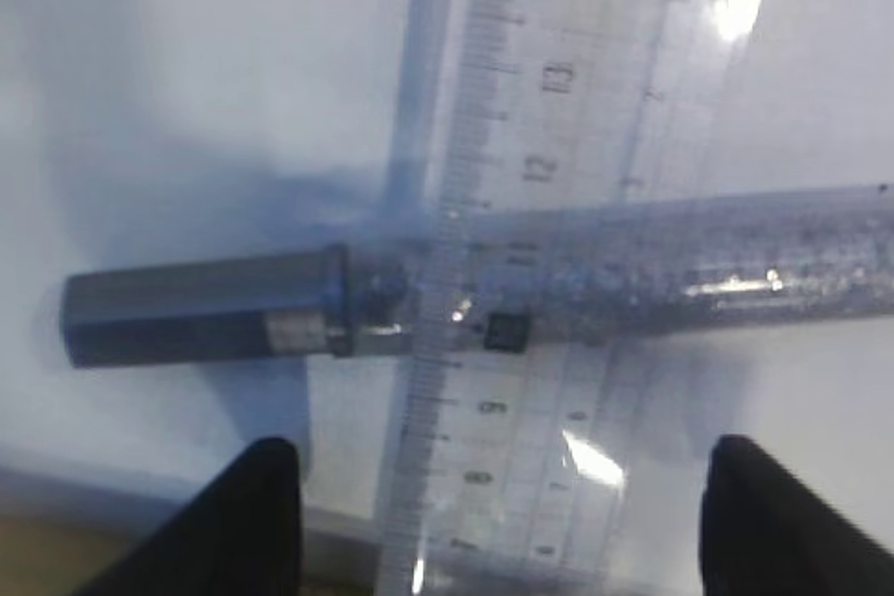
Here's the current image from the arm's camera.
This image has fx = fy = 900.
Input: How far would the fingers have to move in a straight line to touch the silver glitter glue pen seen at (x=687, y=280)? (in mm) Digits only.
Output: 39
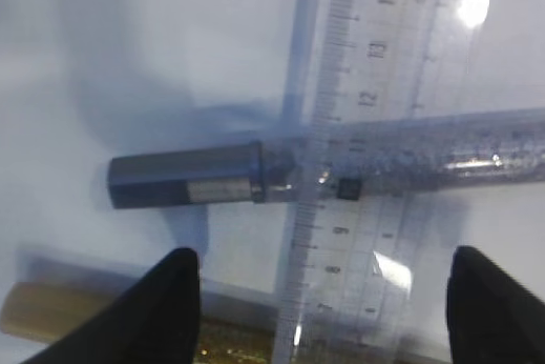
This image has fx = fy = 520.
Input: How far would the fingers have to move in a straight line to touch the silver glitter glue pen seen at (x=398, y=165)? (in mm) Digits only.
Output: 33
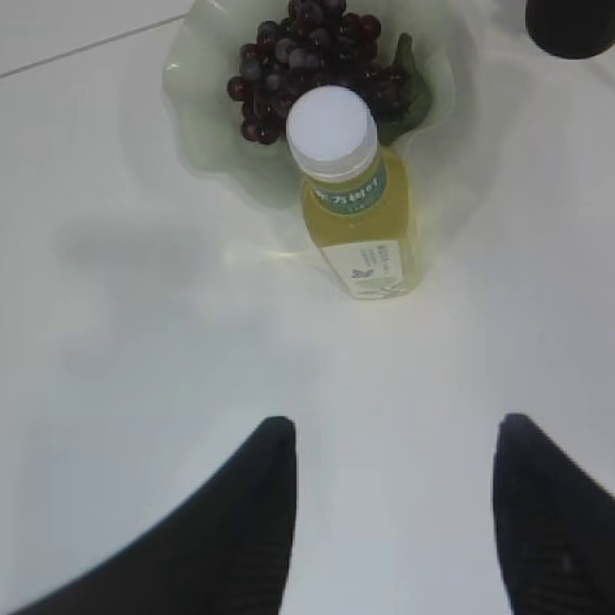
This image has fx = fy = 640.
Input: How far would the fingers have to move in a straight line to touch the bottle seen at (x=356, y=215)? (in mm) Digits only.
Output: 228
